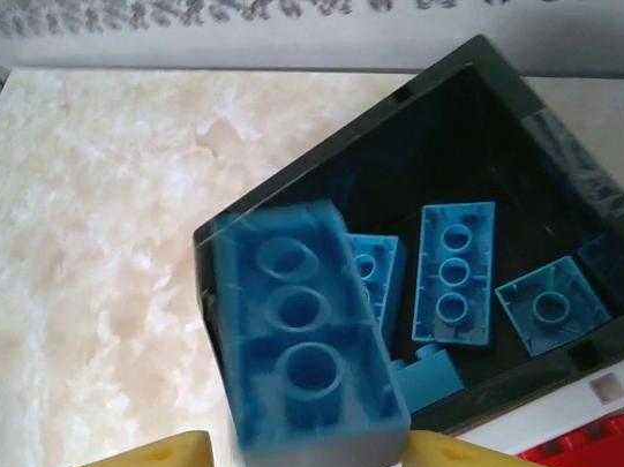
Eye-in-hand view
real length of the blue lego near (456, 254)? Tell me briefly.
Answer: It's about 6.2 centimeters long.
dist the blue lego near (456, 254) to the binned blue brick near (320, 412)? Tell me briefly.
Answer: It comes to 14.2 centimeters.
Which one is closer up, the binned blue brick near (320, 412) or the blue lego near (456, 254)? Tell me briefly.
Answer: Closer: the binned blue brick
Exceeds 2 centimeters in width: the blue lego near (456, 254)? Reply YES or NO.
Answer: YES
